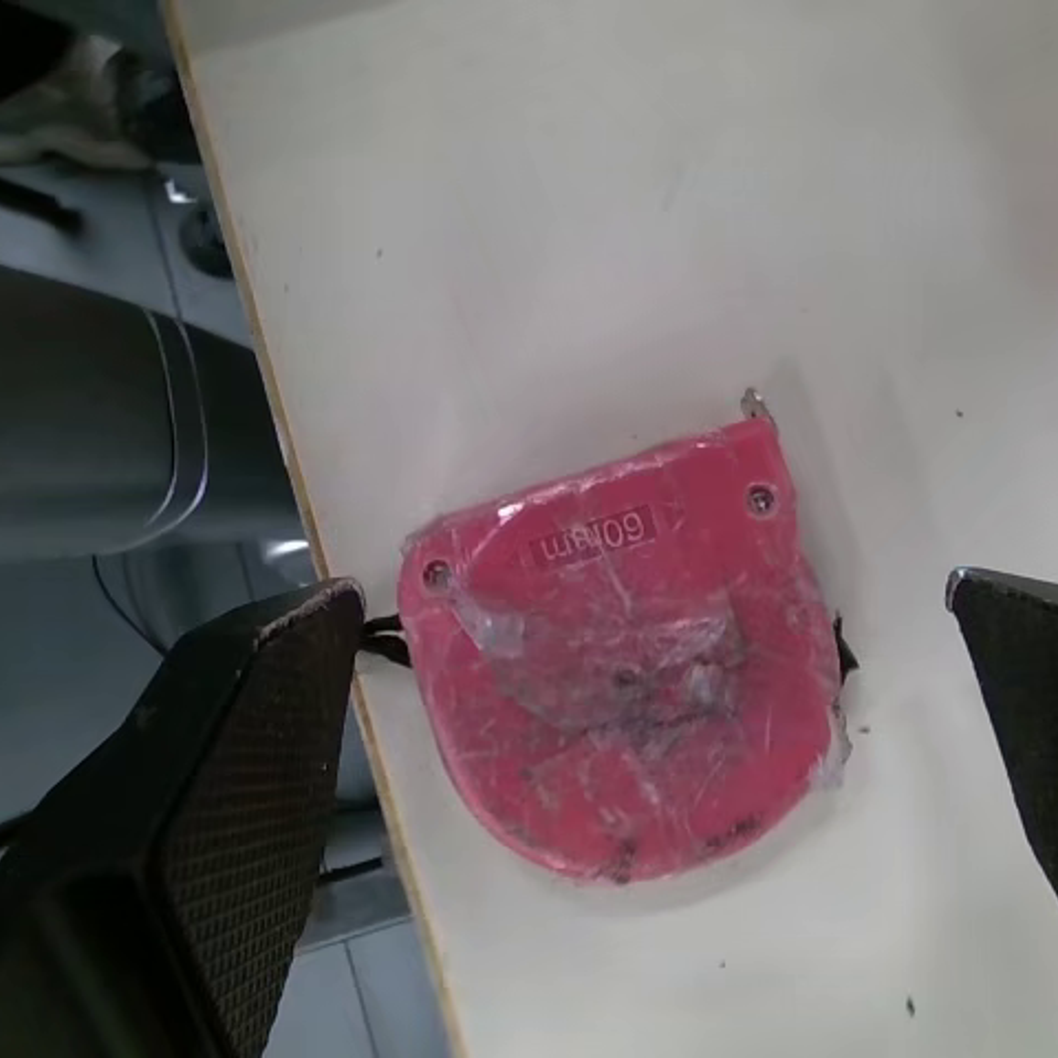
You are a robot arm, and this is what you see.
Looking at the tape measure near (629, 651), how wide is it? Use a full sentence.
In reality, the tape measure near (629, 651) is 5.6 cm wide.

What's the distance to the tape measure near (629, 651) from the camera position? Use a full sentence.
The z-distance from the camera to the tape measure near (629, 651) is 11.4 cm.

